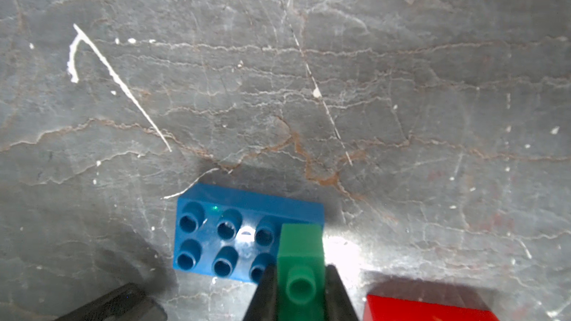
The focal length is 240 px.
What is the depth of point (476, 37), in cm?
10.2
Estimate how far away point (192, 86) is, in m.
0.111
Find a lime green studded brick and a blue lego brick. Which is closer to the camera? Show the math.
Lime green studded brick: at (301, 252), depth ≈ 8.1 cm
Blue lego brick: at (229, 223), depth ≈ 10.2 cm
Comparison: 8.1 < 10.2
Closer: lime green studded brick
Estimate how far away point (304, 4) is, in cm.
10.3
